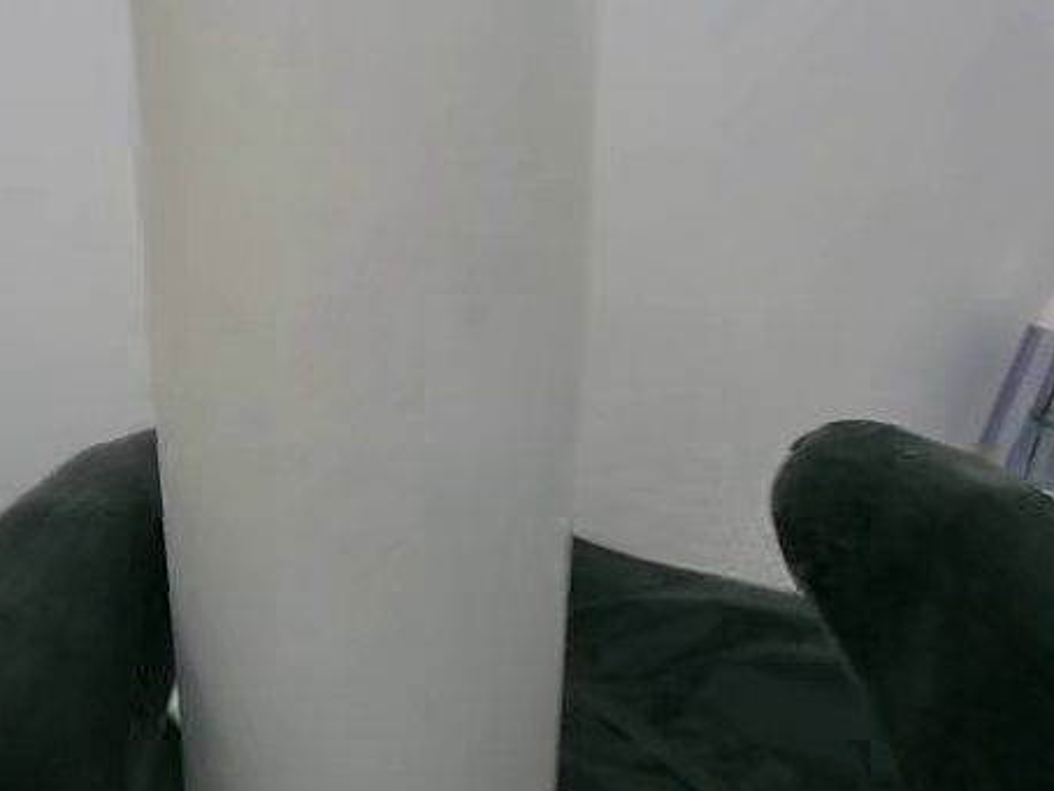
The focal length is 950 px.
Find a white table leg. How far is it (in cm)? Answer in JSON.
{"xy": [354, 381], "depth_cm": 6.8}
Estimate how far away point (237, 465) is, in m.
0.071
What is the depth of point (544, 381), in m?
0.076
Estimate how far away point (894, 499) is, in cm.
8.0
